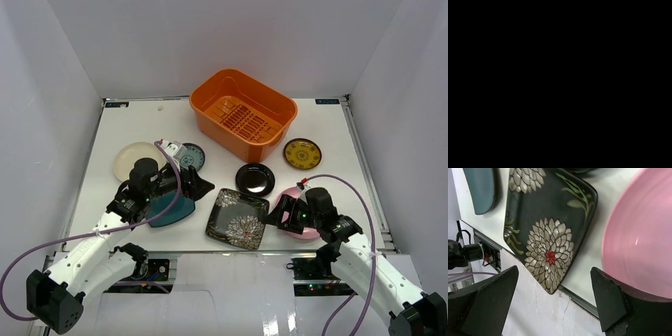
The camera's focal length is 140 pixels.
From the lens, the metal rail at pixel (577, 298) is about 24 cm away.
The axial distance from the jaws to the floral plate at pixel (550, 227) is 10 cm.
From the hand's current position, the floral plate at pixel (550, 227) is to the left.
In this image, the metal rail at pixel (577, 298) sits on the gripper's right.
